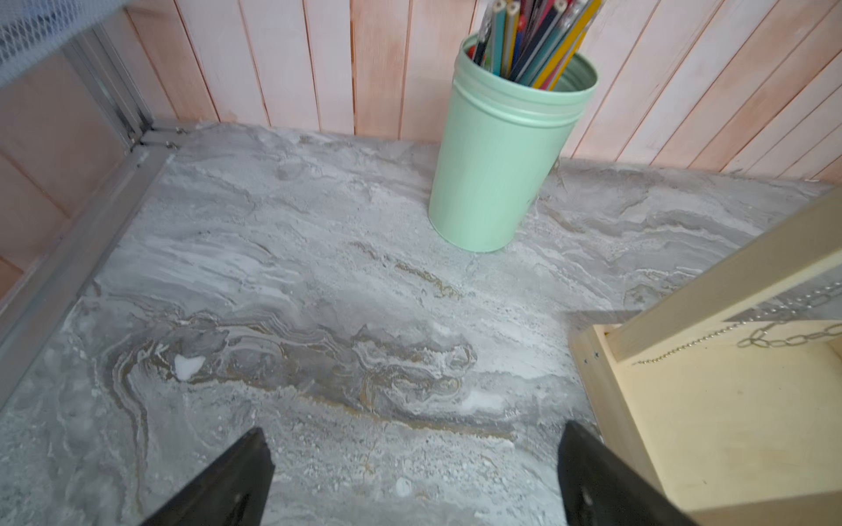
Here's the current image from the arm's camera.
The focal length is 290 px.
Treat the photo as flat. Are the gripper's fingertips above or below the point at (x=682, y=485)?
The gripper's fingertips appear above the point at (x=682, y=485) in the photo.
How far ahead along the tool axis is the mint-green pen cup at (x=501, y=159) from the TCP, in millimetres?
178 mm or so.
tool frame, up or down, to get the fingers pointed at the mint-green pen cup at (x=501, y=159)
Shift up.
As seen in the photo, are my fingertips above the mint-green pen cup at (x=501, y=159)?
No.
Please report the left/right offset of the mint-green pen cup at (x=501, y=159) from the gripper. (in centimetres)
Just about 7 cm to the right.
